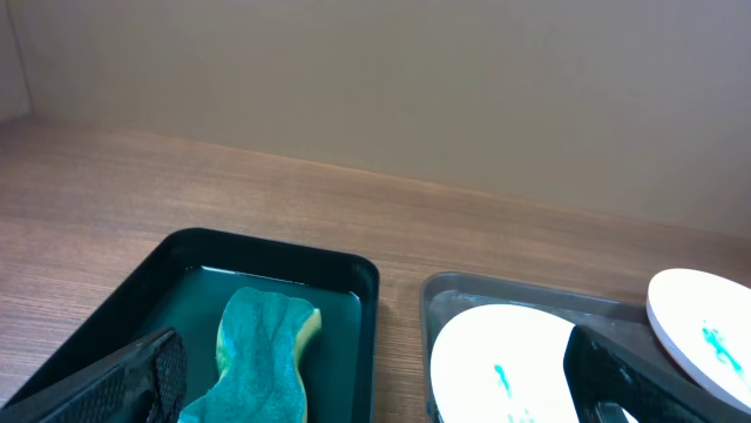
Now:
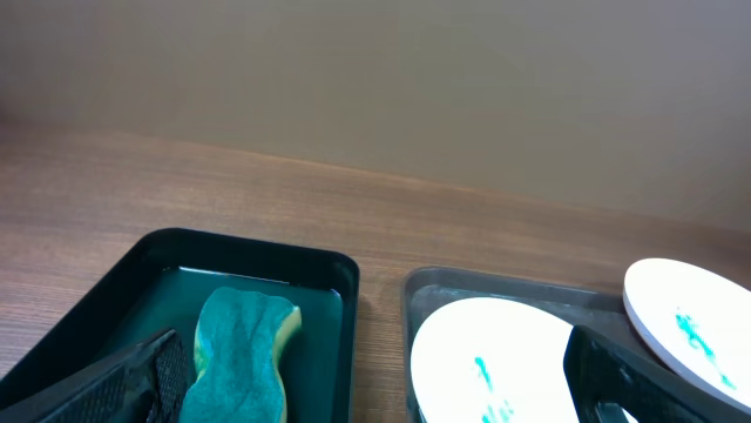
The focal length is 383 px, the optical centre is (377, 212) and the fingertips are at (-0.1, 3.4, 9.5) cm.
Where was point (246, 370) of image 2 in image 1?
[268, 371]
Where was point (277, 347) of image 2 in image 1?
[298, 348]
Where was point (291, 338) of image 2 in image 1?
[311, 340]
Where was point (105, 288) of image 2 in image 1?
[131, 285]
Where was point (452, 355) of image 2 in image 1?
[472, 362]
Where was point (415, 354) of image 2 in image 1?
[435, 359]
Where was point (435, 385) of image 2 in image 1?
[455, 392]
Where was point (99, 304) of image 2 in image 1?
[125, 301]
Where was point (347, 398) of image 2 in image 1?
[368, 403]
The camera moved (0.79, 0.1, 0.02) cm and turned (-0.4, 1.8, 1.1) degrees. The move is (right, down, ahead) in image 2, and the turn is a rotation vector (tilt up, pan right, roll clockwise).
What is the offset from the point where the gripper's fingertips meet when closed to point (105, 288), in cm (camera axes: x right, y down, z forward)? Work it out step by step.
Same point in image 1: (131, 285)
Lens distortion: small, but there's too little parallax to triangulate reliably
Estimated depth ≈ 27.0 cm
Right of the camera ≈ -19.5 cm
Down from the camera ≈ 5.4 cm
Offset = (right, down, depth) - fingertips = (-19.5, 5.4, 27.0) - (-0.1, 3.4, 9.5) = (-19.4, 2.0, 17.5) cm
If I closed now, would that point be between the fingertips? no
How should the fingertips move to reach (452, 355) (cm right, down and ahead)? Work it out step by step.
Same point in image 1: (472, 362)
Lens distortion: small
With the camera's turn undone = (472, 362) rotated by (0.4, -1.8, -1.1) degrees = (462, 356)
Parallax in x = 462 - 452 = 10 px
Pixels from centre = 462 - 377 = 85 px
Depth = (focal length · move right - pixels from centre · move ahead) / parallax = (383 · 0.79 - 85 · 0.02) / 10 = (302.57 - 1.7) / 10 = 300.87 / 10 = 30.1 cm
Right of the camera = (x - centre x) · depth / focal length = (452 - 377) · 30.1 / 383 = 5.9 cm
Down from the camera = (y - centre y) · depth / focal length = (355 - 212) · 30.1 / 383 = 11.2 cm
Offset = (right, down, depth) - fingertips = (5.9, 11.2, 30.1) - (-0.1, 3.4, 9.5) = (6.0, 7.8, 20.6) cm
If I closed now, would that point be between the fingertips? no
